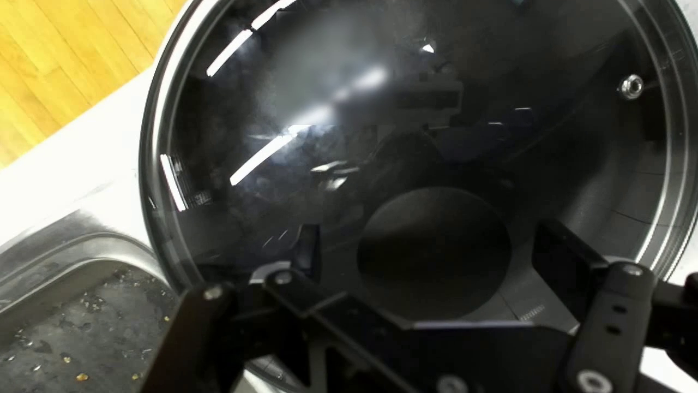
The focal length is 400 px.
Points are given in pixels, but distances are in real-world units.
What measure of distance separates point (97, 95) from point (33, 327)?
3.372 feet

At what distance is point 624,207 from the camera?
0.735ft

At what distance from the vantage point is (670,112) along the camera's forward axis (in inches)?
7.63

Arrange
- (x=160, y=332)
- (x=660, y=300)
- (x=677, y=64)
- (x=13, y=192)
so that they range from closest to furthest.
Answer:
(x=660, y=300), (x=677, y=64), (x=13, y=192), (x=160, y=332)

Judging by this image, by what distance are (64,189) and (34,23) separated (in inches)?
51.38

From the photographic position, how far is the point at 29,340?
1.542ft

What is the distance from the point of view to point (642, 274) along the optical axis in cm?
11.5

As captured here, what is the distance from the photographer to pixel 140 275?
441 millimetres

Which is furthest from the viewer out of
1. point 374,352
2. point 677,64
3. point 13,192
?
point 13,192

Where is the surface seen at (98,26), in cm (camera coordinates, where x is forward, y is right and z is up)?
(119.2, -75.2, 50.7)

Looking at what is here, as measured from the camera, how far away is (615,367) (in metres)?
0.074

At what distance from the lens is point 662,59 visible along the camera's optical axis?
0.185 metres

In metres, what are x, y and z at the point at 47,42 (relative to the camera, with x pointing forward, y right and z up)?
(1.219, -0.925, 0.470)

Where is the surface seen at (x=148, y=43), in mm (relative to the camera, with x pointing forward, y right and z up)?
(1202, -610, 459)

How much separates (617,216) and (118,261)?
331 mm

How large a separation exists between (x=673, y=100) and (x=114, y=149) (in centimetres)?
31.6

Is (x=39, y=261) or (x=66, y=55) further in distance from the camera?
(x=66, y=55)

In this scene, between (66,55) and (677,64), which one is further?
(66,55)

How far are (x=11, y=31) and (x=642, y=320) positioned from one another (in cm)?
165.9

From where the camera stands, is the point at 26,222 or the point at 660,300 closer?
the point at 660,300

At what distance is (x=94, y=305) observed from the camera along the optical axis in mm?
456

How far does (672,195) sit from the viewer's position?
0.679 ft

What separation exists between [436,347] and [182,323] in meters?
0.060
